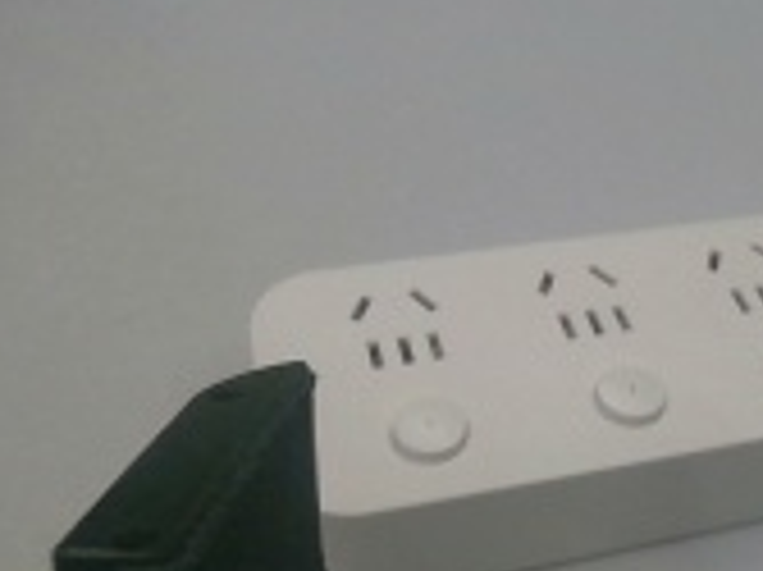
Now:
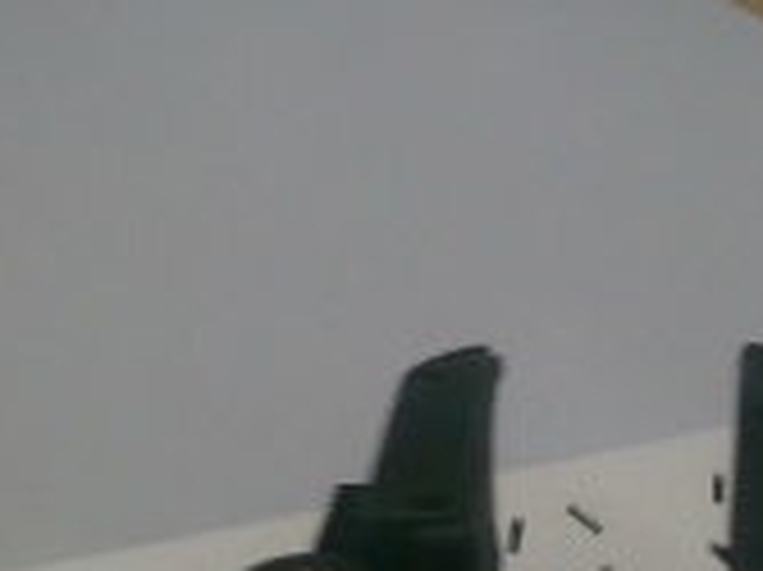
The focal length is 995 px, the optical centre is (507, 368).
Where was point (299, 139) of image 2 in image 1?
[498, 17]
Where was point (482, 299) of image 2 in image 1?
[658, 136]
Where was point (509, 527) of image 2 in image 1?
[709, 255]
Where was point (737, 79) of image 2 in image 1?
out of view
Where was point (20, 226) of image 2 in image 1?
[291, 76]
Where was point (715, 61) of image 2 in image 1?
out of view
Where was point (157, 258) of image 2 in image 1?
[399, 101]
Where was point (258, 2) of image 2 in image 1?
out of view
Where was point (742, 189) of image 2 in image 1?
out of view
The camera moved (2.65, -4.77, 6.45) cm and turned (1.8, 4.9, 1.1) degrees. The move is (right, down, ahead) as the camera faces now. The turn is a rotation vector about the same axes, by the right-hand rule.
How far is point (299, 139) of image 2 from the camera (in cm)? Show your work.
Match in image 1: (498, 17)
Lens distortion: small
With the camera's turn undone = (498, 17) rotated by (-1.8, -4.9, -1.1) degrees = (407, 51)
Parallax in x = 407 - 299 = 108 px
Pixels from centre = 407 - 507 = -100 px
Depth = (focal length * move right - pixels from centre * move ahead) / parallax = (995 * 2.65 - (-100) * 6.45) / 108 = (2636.75 - (-645)) / 108 = 3281.75 / 108 = 30.4 cm
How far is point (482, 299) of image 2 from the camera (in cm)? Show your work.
Match in image 1: (658, 136)
Lens distortion: small
With the camera's turn undone = (658, 136) rotated by (-1.8, -4.9, -1.1) degrees = (567, 169)
Parallax in y = 169 - 299 = -130 px
Pixels from centre = 169 - 368 = -199 px
Depth = (focal length * move down - pixels from centre * move ahead) / parallax = (995 * (-4.77) - (-199) * 6.45) / (-130) = (-4746.15 - (-1283.55)) / (-130) = -3462.6 / (-130) = 26.6 cm
